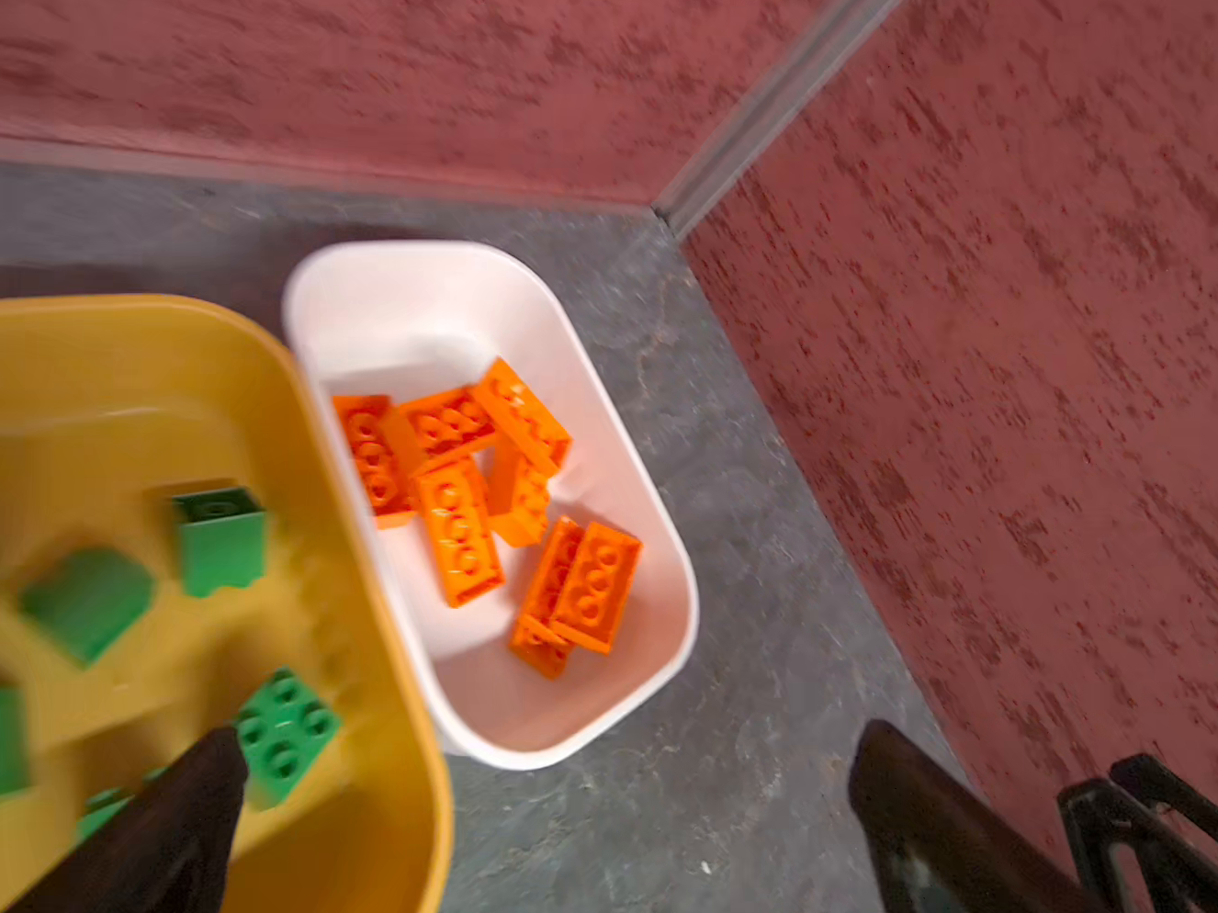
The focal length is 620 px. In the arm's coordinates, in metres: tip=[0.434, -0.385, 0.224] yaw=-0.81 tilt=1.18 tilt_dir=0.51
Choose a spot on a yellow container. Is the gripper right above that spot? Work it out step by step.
Yellow container: at (49, 412)
Spot straight below the gripper: (268, 852)
Error right in the image: about -0.124 m
Error up in the image: about 0.141 m
Image right, in the arm's axes = (cos(yaw), sin(yaw)) = (cos(-0.81), sin(-0.81)) = (0.689, -0.724)
Image up, in the arm's axes = (-sin(yaw), cos(yaw)) = (0.724, 0.689)
Move = error right * image right + error up * image up = -0.124 * (0.689, -0.724) + 0.141 * (0.724, 0.689) = (0.017, 0.187) m
Target = tip + move = (0.434, -0.385) + (0.017, 0.187) = (0.451, -0.198) m
Distance to move = sqrt(0.017^2 + 0.187^2) = 0.188 m
Lined up (within 0.02 m)? 0.188 >= 0.02, so no
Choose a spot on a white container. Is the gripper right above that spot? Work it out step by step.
White container: at (403, 316)
Spot straight below the gripper: (268, 852)
Error right in the image: about 0.012 m
Error up in the image: about 0.249 m
Image right, in the arm's axes = (cos(yaw), sin(yaw)) = (cos(-0.81), sin(-0.81)) = (0.689, -0.724)
Image up, in the arm's axes = (-sin(yaw), cos(yaw)) = (0.724, 0.689)
Move = error right * image right + error up * image up = 0.012 * (0.689, -0.724) + 0.249 * (0.724, 0.689) = (0.189, 0.163) m
Target = tip + move = (0.434, -0.385) + (0.189, 0.163) = (0.623, -0.222) m
Distance to move = sqrt(0.189^2 + 0.163^2) = 0.250 m
Lined up (within 0.02 m)? 0.250 >= 0.02, so no
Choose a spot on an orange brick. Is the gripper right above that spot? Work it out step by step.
Orange brick: at (526, 423)
Spot straight below the gripper: (268, 852)
Error right in the image: about 0.084 m
Error up in the image: about 0.185 m
Image right, in the arm's axes = (cos(yaw), sin(yaw)) = (cos(-0.81), sin(-0.81)) = (0.689, -0.724)
Image up, in the arm's axes = (-sin(yaw), cos(yaw)) = (0.724, 0.689)
Move = error right * image right + error up * image up = 0.084 * (0.689, -0.724) + 0.185 * (0.724, 0.689) = (0.192, 0.067) m
Target = tip + move = (0.434, -0.385) + (0.192, 0.067) = (0.626, -0.318) m
Distance to move = sqrt(0.192^2 + 0.067^2) = 0.203 m
Lined up (within 0.02 m)? 0.203 >= 0.02, so no
